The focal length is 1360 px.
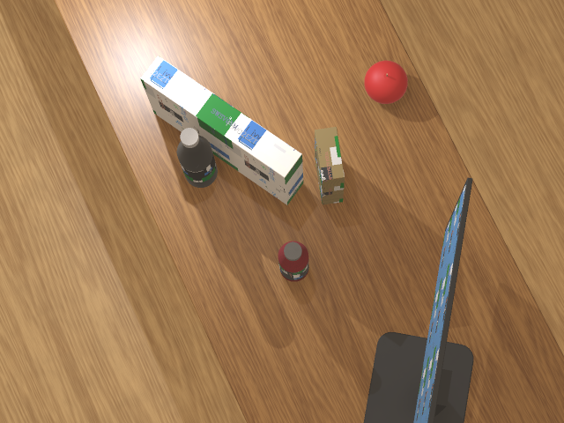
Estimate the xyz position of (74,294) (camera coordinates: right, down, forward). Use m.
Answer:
(-0.478, 0.192, 3.136)

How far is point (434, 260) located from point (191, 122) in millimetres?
494

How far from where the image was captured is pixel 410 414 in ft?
7.71

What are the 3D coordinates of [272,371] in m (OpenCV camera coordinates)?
(-0.016, 0.280, 2.384)

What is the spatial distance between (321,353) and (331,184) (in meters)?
0.31

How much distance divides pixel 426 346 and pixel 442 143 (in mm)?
389

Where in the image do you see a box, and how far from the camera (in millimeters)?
(224,130), 2275 millimeters

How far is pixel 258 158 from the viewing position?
226.3cm

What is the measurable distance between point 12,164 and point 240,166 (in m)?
0.97

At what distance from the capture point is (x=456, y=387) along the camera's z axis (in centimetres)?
236.0

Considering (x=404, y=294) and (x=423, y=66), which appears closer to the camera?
(x=404, y=294)

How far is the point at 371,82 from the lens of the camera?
2.43 metres

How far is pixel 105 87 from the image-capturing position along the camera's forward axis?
2.51m

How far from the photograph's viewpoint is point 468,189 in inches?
78.75

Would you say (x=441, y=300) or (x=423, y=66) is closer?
(x=441, y=300)

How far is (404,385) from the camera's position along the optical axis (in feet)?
7.75

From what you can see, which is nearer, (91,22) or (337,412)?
(337,412)

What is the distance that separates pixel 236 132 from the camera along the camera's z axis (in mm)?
2274
